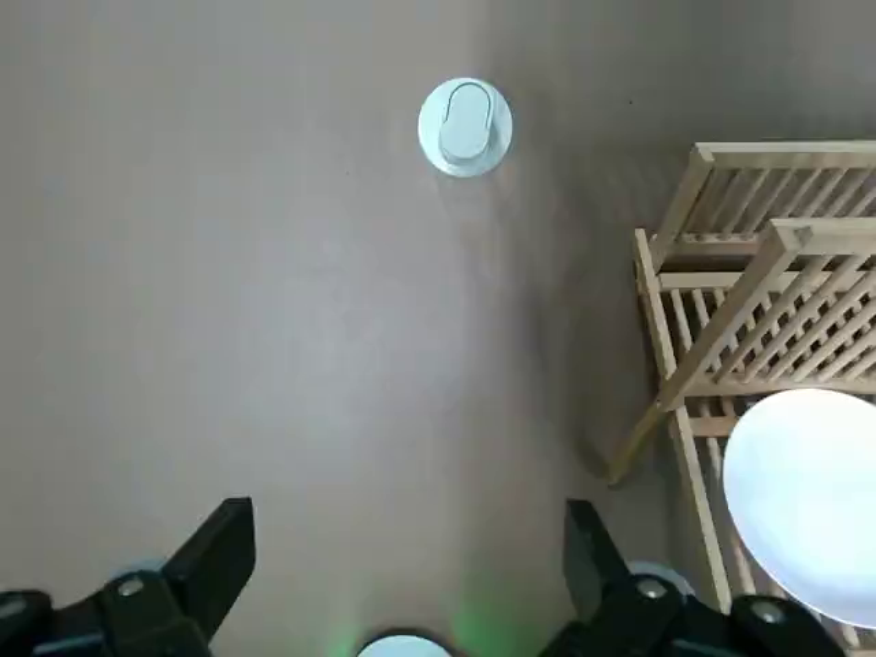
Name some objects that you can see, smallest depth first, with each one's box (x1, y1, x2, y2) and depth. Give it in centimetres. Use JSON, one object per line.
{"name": "wooden dish rack", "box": [609, 141, 876, 612], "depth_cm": 32.3}
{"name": "white plate", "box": [723, 389, 876, 628], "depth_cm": 45.9}

